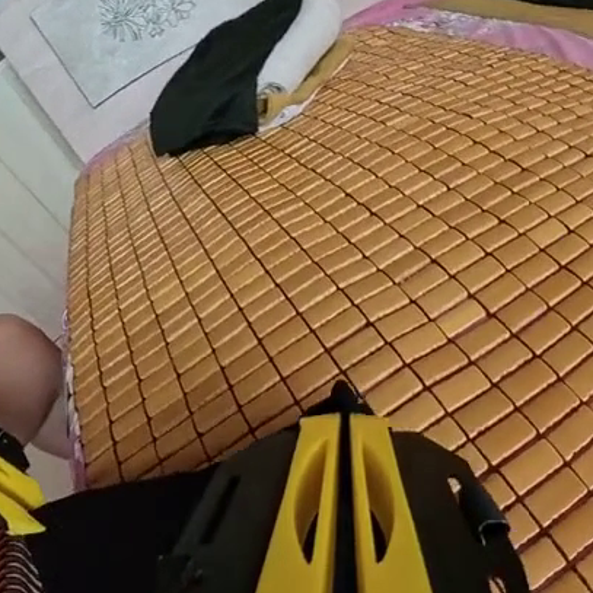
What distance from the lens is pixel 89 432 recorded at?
1.300ft

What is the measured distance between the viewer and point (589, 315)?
11.08 inches

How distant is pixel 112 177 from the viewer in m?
0.93

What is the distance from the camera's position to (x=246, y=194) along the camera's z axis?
0.57 m

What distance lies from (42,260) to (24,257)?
0.08 m

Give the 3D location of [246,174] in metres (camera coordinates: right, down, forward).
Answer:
(-0.075, -0.185, 0.620)

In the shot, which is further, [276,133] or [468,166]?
[276,133]

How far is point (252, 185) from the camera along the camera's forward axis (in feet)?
1.92

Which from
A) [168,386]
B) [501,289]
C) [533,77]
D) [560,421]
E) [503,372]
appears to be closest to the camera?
[560,421]

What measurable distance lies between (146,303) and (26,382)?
24.1 cm

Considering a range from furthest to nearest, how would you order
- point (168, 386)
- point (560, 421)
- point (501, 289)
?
1. point (168, 386)
2. point (501, 289)
3. point (560, 421)

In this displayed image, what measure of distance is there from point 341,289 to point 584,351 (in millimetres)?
220

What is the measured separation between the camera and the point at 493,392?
10.53 inches

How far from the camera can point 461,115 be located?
53.9 centimetres

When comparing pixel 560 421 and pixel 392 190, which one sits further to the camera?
pixel 392 190

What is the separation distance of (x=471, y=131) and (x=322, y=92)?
1.175ft

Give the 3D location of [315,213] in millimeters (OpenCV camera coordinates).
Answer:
(21, -98, 487)

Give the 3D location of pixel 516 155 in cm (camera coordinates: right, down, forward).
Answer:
(25.3, -18.4, 44.6)

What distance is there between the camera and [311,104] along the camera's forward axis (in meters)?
0.74

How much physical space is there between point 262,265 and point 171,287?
0.12 metres

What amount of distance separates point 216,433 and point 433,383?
0.601ft

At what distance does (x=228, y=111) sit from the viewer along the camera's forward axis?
0.68 metres

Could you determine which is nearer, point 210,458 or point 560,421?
point 560,421
